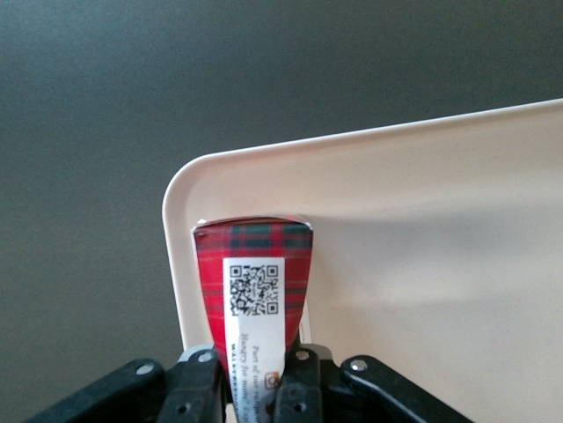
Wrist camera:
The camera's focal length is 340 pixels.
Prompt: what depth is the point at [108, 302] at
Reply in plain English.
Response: The point at [108, 302] appears at a camera distance of 21.7 centimetres.

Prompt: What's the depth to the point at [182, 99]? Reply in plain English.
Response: The point at [182, 99] appears at a camera distance of 21.7 centimetres.

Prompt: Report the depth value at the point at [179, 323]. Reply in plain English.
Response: Relative to the camera, the point at [179, 323] sits at a depth of 21.5 centimetres.

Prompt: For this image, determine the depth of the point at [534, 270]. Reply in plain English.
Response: The z-distance from the camera to the point at [534, 270] is 20.6 centimetres.

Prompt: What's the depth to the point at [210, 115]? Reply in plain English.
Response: Relative to the camera, the point at [210, 115] sits at a depth of 21.6 centimetres.

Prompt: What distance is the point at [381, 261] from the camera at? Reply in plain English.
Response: The camera is separated from the point at [381, 261] by 20.9 centimetres.

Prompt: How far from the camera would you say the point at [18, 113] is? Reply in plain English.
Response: Looking through the camera, the point at [18, 113] is about 22.0 centimetres away.

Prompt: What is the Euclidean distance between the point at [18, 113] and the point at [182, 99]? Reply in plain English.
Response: The point at [18, 113] and the point at [182, 99] are 10.8 centimetres apart.

